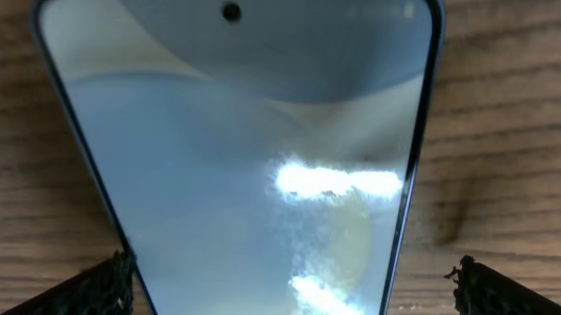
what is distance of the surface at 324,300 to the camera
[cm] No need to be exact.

About 10 centimetres from the camera.

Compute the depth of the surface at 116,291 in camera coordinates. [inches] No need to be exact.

I'd estimate 4 inches.

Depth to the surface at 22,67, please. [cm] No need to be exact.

The surface at 22,67 sits about 8 centimetres away.

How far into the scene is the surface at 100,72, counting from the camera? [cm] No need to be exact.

I'd say 7 centimetres.

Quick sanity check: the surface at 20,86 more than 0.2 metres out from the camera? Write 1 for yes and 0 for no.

0

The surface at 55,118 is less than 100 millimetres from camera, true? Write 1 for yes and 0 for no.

1

